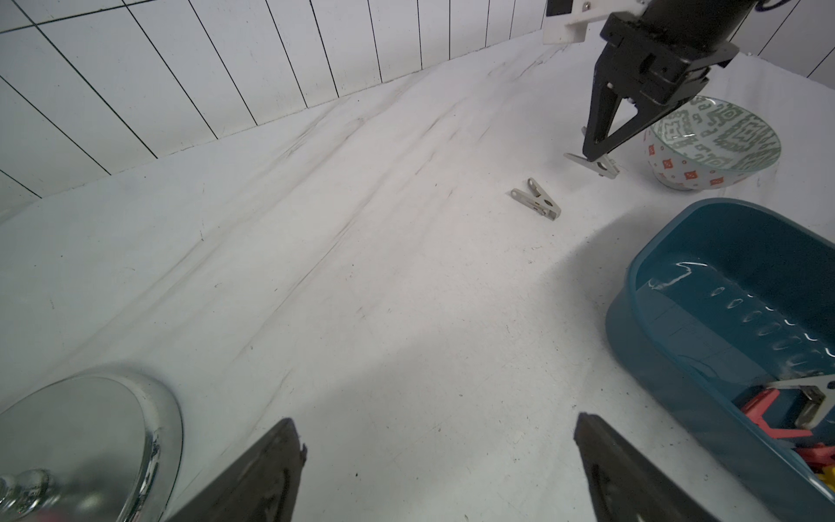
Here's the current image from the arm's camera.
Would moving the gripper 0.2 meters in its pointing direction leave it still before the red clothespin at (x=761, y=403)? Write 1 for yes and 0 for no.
0

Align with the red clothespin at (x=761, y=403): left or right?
Right, no doubt.

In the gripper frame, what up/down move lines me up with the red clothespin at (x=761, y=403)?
The gripper should go 0.093 meters down.

